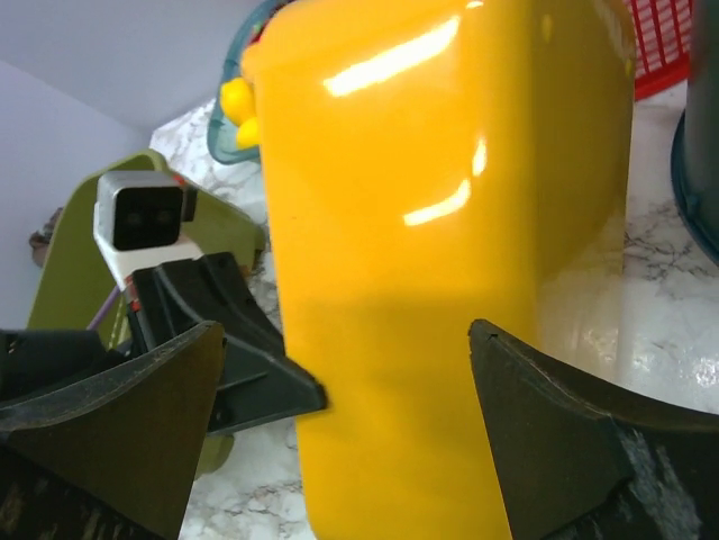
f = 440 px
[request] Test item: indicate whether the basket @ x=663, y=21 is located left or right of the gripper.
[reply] right
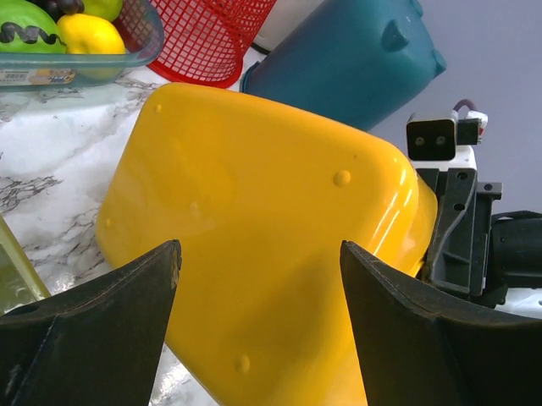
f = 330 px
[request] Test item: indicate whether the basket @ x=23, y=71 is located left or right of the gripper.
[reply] left
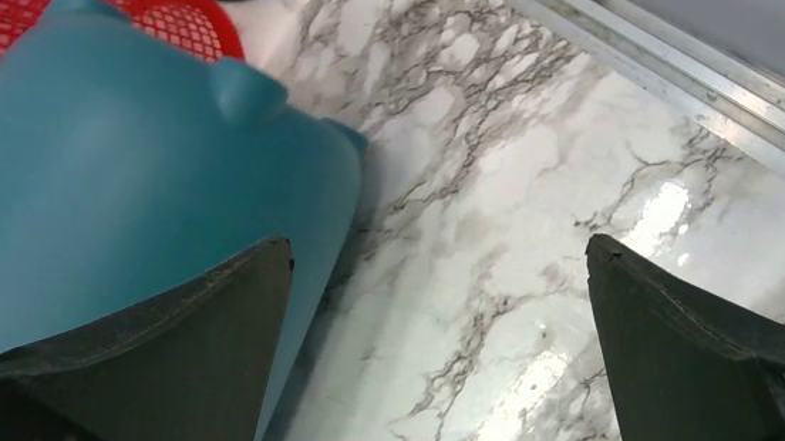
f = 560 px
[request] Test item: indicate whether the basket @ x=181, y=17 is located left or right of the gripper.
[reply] left
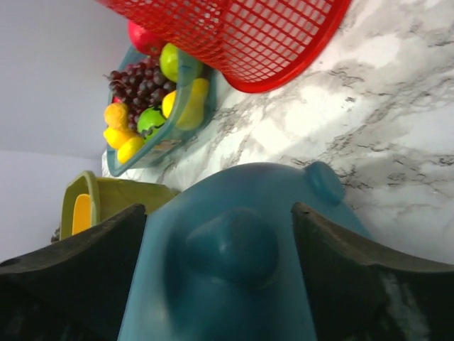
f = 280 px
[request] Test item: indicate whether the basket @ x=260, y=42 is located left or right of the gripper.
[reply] right
